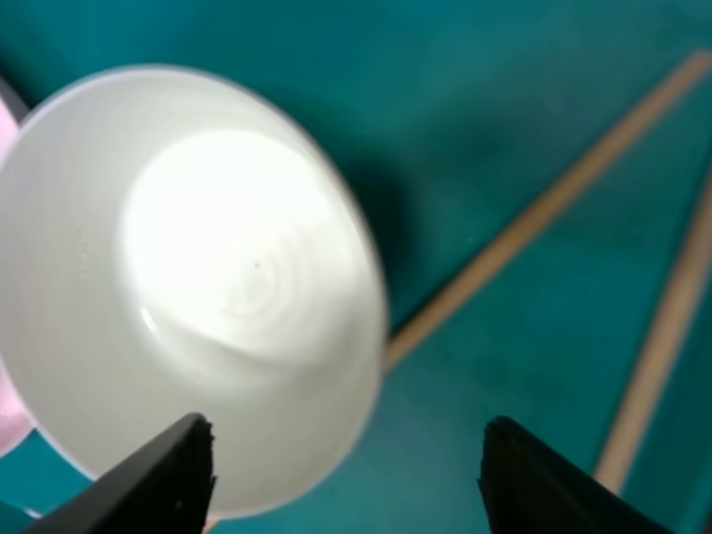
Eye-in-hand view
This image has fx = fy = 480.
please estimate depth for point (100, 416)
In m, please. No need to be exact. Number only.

0.15

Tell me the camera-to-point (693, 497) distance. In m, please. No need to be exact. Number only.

0.13

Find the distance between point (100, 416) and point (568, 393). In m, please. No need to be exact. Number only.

0.15

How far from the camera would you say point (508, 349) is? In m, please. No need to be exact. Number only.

0.15

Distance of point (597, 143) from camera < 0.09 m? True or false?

False

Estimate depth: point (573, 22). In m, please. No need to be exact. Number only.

0.13

